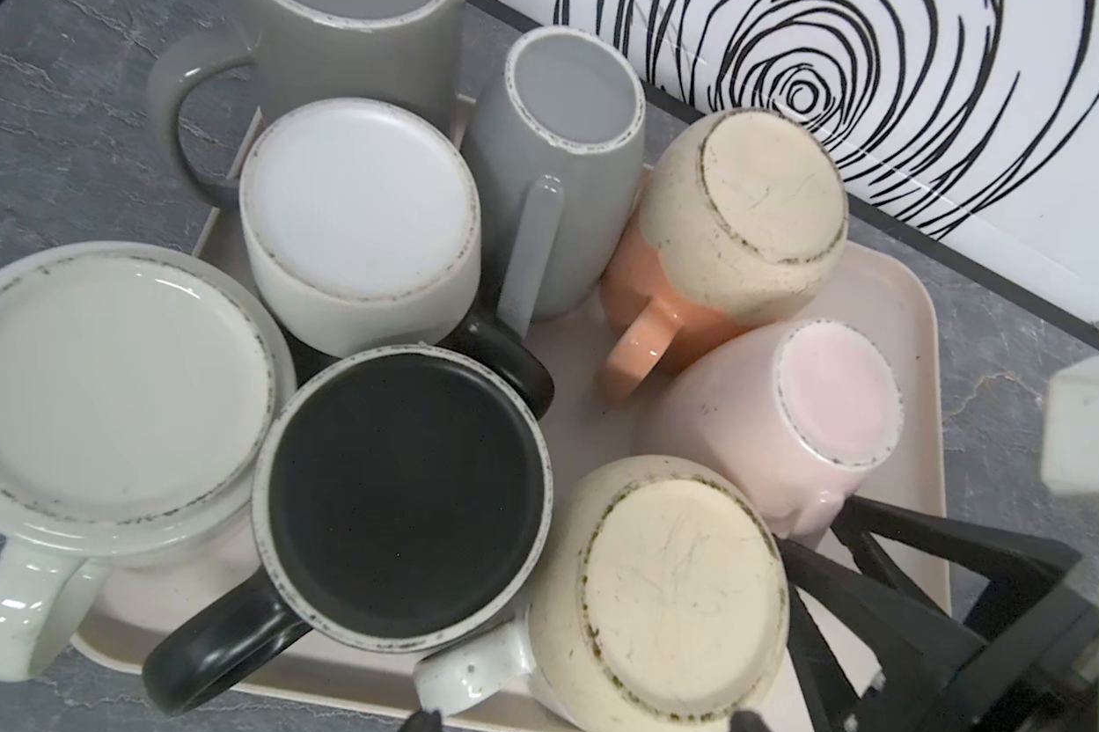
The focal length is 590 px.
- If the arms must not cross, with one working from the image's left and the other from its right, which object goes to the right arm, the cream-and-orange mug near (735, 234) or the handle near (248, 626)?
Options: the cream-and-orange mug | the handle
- the cream-and-orange mug
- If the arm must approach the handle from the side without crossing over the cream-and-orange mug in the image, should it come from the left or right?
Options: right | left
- left
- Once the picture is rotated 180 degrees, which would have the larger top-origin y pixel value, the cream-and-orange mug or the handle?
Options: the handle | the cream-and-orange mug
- the cream-and-orange mug
